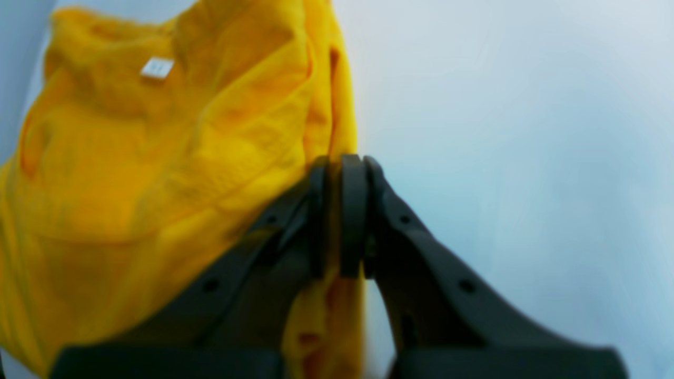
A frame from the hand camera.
[request] The point at (501, 339) is how far from the camera, in centimetres?
[reply] 5 cm
[request] I'm trying to tell which is farther from the camera, the point at (669, 49) or the point at (430, 345).
[reply] The point at (669, 49)
[request] what is distance of the point at (303, 100) to the camera
(Unit: centimetres)
[reply] 13 cm
[request] Please tell me the depth of the point at (294, 164) as seen from the camera. (Unit: centimetres)
[reply] 12 cm
[request] How far back from the lens is the point at (290, 68), in centimetres?
[reply] 13 cm
[request] Would the point at (263, 101) be more than 20 cm from the camera in this shot? Write 1 for yes and 0 for no.
[reply] 0
